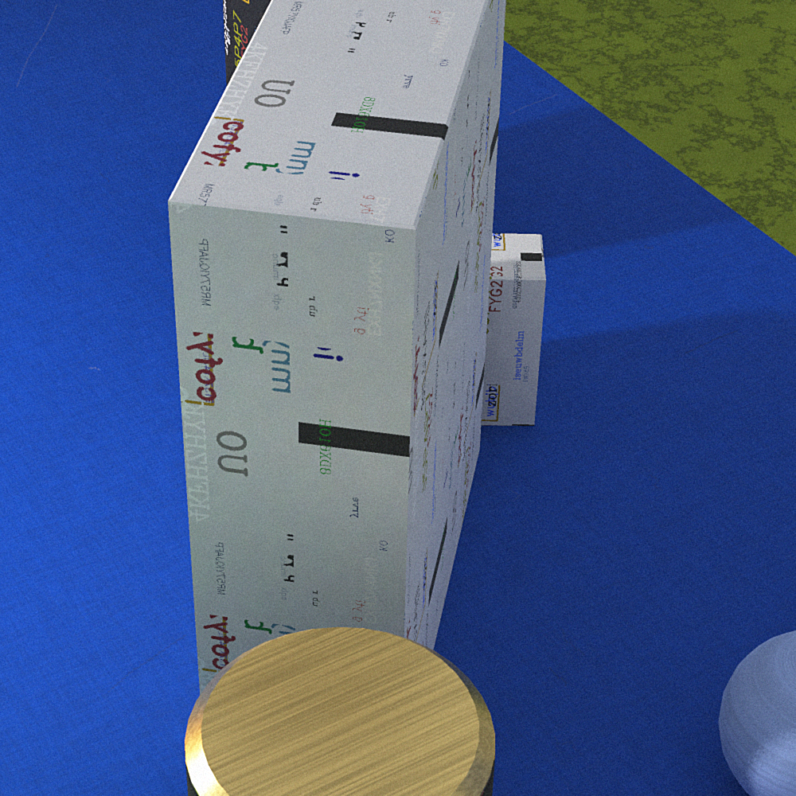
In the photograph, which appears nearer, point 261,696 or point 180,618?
point 261,696

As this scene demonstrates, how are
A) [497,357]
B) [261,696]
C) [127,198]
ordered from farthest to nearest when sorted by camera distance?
[127,198]
[497,357]
[261,696]

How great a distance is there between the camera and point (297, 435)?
1.635 feet

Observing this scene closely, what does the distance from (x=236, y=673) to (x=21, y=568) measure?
8.16 inches

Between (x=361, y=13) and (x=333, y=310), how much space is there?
0.356 ft

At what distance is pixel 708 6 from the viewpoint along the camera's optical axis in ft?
8.442

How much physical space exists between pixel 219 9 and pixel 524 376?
0.365 m

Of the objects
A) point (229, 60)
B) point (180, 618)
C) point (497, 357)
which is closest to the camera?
point (180, 618)

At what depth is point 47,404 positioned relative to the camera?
0.726m

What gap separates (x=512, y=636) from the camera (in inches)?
24.96

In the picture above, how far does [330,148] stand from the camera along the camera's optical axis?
0.480m

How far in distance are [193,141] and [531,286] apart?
0.842 ft

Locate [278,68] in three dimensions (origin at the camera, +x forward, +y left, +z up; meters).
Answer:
(0.512, 0.032, 0.088)

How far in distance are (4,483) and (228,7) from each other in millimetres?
201

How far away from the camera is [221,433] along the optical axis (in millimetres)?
503

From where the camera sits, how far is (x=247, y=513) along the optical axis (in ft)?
1.701

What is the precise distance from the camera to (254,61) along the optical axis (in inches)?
20.26

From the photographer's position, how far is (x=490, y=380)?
2.319 feet

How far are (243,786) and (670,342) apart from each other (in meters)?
0.372

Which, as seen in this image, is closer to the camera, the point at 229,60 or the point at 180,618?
the point at 180,618

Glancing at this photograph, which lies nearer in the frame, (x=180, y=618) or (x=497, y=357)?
(x=180, y=618)

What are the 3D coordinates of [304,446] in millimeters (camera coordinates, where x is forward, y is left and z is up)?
(500, 24, -13)

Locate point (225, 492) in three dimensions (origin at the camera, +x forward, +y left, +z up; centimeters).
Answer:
(51.5, 4.6, -2.5)
